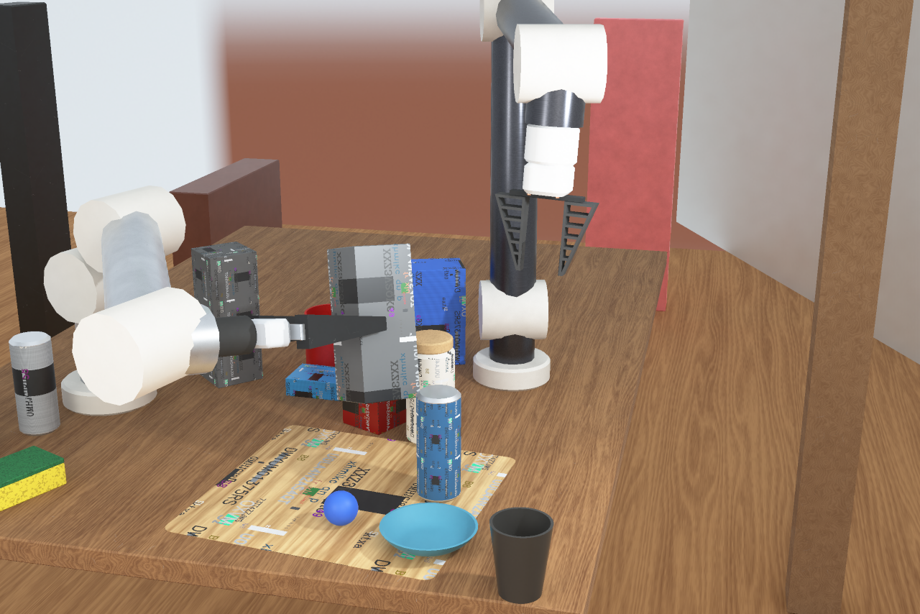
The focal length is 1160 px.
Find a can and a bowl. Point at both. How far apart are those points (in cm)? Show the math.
Can: at (438, 443), depth ≈ 135.4 cm
Bowl: at (428, 528), depth ≈ 131.4 cm
Gap in the image plane ≈ 9.3 cm
Depth gap = 135.4 - 131.4 = 4.0 cm
Total distance = √(gap in the image plane² + depth gap²) = √(9.3² + 4.0²) = 10.1 cm
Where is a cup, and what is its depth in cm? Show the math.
Position in the image: (520, 552)
Edges: (521, 507), (521, 603)
Span in pixels = 603 - 507 = 96 px
Actual span ≈ 9.7 cm
Distance = focal length · actual span / span in pixels = 1160 · 9.7 / 96 = 117.2 cm
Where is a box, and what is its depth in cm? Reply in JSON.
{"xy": [228, 296], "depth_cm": 170.0}
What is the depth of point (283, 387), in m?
1.736
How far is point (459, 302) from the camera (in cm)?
179.8
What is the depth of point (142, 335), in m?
1.188
